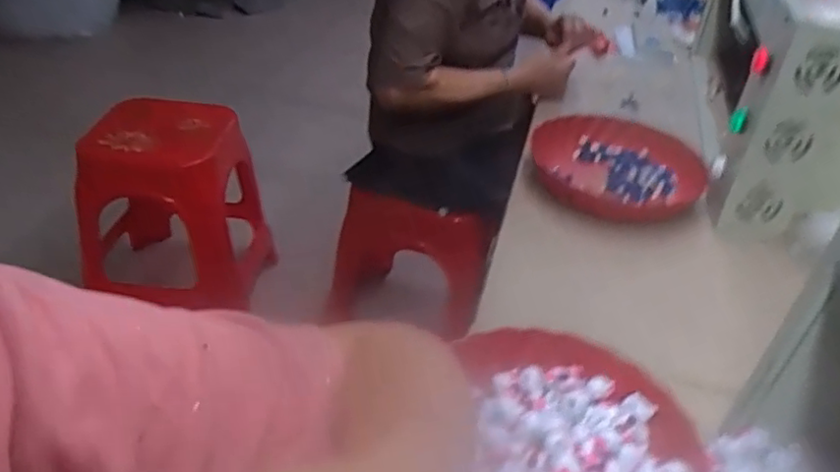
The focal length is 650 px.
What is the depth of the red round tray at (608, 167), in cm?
97.0
